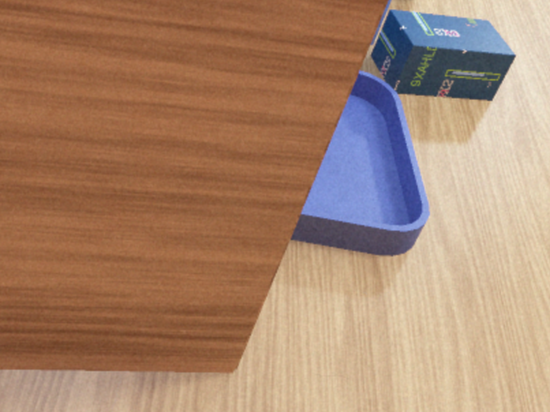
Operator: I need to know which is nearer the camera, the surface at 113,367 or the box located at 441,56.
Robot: the surface at 113,367
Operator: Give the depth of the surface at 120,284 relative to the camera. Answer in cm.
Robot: 59.2 centimetres
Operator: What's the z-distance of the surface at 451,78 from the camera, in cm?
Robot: 106.0 centimetres
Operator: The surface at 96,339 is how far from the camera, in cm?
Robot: 62.6 centimetres
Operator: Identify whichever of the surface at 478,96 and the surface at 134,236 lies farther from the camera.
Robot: the surface at 478,96
